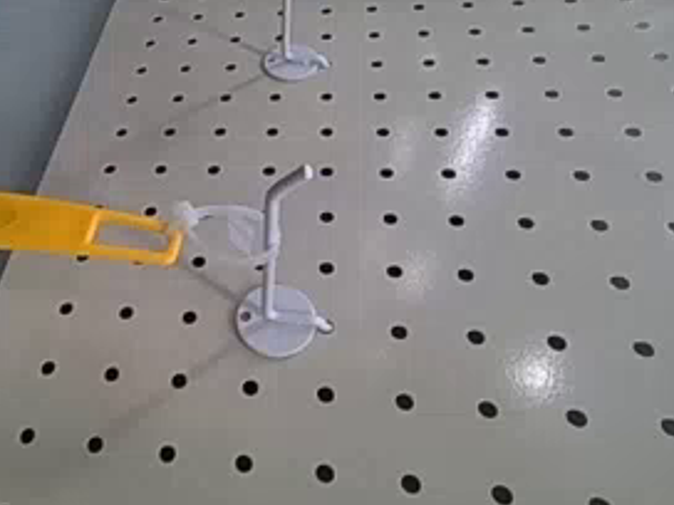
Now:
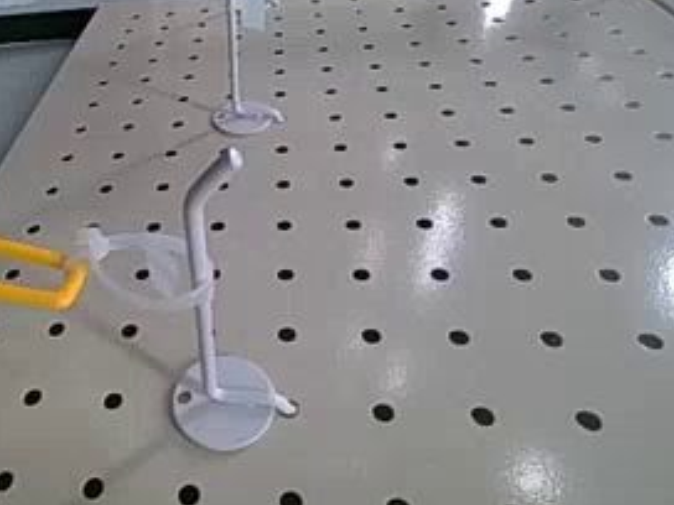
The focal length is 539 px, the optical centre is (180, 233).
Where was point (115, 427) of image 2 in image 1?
[192, 337]
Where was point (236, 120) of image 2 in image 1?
[285, 65]
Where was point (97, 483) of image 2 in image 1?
[181, 378]
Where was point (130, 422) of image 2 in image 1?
[203, 333]
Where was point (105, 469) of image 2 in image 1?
[187, 367]
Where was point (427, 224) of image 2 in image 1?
[451, 174]
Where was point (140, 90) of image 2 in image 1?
[193, 28]
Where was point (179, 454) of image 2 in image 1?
[242, 358]
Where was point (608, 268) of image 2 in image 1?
[599, 219]
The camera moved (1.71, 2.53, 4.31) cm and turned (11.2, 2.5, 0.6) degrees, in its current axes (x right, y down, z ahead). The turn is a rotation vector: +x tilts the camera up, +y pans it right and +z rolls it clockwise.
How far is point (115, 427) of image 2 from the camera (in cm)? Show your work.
Same point in image 1: (192, 337)
Lens distortion: small
Corrected for the turn = (192, 337) rotated by (-11.2, -2.5, -0.6) degrees = (170, 452)
Shift in x = 170 - 115 = 55 px
Pixels from centre = 170 - 180 = -10 px
Depth = (focal length · move right - pixels from centre · move ahead) / shift = (539 · 1.71 - (-10) · 4.31) / 55 = (921.69 - (-43.1)) / 55 = 964.79 / 55 = 17.5 cm
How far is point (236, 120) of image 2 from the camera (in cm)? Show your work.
Same point in image 1: (285, 65)
Lens distortion: small
Corrected for the turn = (285, 65) rotated by (-11.2, -2.5, -0.6) degrees = (256, 175)
Shift in y = 175 - 120 = 55 px
Pixels from centre = 175 - 233 = -58 px
Depth = (focal length · move down - pixels from centre · move ahead) / shift = (539 · 2.53 - (-58) · 4.31) / 55 = (1363.67 - (-249.98)) / 55 = 1613.65 / 55 = 29.3 cm
